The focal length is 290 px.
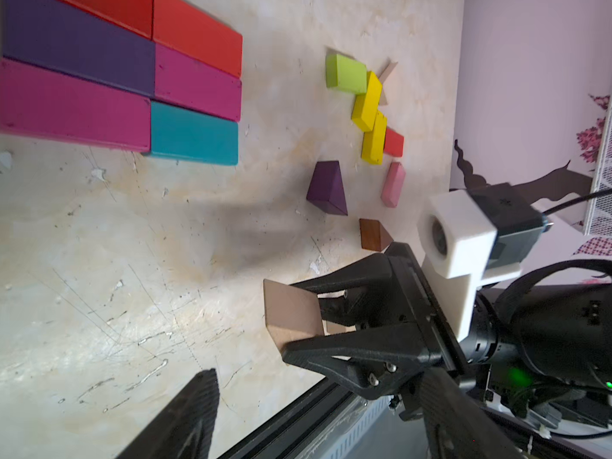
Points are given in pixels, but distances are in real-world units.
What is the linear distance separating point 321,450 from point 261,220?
28.5 cm

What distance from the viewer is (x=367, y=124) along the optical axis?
35.0 centimetres

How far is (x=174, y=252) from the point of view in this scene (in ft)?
0.671

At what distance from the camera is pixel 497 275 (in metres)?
0.142

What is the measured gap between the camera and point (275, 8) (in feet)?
0.809

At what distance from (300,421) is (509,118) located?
73.1 centimetres

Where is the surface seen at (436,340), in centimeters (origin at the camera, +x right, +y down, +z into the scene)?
(7.7, 6.1, 16.9)

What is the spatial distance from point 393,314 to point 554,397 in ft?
0.480

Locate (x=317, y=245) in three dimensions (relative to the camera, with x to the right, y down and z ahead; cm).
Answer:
(1.3, 1.6, 32.5)

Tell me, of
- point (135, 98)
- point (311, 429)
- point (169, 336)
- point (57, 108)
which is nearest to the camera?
point (57, 108)

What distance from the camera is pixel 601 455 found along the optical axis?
58.4 cm

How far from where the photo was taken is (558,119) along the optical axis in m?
0.597

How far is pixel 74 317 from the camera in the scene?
16.7cm

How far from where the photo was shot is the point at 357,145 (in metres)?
0.367

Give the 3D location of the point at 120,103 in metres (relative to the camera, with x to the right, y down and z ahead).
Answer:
(-0.100, -0.064, 0.159)

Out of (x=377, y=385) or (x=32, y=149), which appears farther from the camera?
(x=377, y=385)

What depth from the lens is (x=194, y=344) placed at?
22.4 centimetres

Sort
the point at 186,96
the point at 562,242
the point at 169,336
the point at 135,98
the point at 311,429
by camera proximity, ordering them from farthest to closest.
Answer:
1. the point at 562,242
2. the point at 311,429
3. the point at 169,336
4. the point at 186,96
5. the point at 135,98

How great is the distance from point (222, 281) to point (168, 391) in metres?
0.079

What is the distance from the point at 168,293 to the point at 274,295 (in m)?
0.083

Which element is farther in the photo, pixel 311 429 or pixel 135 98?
pixel 311 429

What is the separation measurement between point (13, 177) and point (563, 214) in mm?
842

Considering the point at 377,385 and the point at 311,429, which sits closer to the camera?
the point at 377,385
